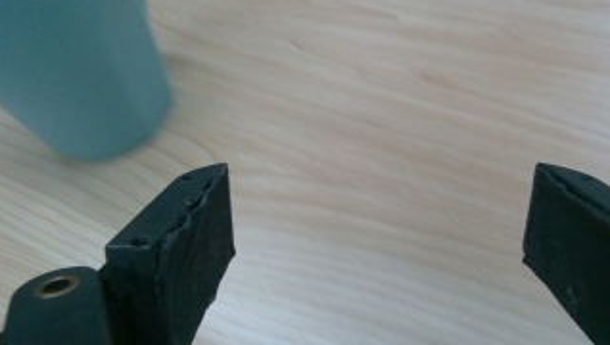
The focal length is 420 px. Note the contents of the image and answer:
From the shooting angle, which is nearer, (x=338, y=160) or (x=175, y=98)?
(x=338, y=160)

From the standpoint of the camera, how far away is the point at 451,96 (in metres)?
0.232

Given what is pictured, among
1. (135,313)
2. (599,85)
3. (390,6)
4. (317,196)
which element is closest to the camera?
(135,313)

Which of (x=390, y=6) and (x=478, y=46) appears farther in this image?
(x=390, y=6)

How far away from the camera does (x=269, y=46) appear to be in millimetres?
278

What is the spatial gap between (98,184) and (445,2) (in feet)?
0.828

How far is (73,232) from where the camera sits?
0.208 metres

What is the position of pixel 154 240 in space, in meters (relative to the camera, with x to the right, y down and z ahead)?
(-0.024, 0.011, 0.069)

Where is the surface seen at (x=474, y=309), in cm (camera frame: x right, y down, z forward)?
(6.8, 5.5, 16.1)

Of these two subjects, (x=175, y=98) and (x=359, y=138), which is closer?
(x=359, y=138)

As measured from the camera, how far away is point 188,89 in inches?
10.31

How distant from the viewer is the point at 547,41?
0.828ft

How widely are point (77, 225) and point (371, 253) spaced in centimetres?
14.1

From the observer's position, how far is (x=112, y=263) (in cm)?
6.8

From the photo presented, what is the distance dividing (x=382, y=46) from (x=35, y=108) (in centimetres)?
19.3

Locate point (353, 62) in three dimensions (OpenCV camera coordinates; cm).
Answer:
(3.1, -7.0, 26.0)

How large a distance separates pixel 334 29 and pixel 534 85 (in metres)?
0.133

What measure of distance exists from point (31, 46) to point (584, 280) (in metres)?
0.203

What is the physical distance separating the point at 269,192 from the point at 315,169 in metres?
0.026

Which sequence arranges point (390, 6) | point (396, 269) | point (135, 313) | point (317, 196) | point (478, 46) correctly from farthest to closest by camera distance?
point (390, 6), point (478, 46), point (317, 196), point (396, 269), point (135, 313)

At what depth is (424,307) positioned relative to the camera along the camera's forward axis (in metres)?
0.165

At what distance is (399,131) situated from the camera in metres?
0.222

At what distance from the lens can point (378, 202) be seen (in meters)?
0.197
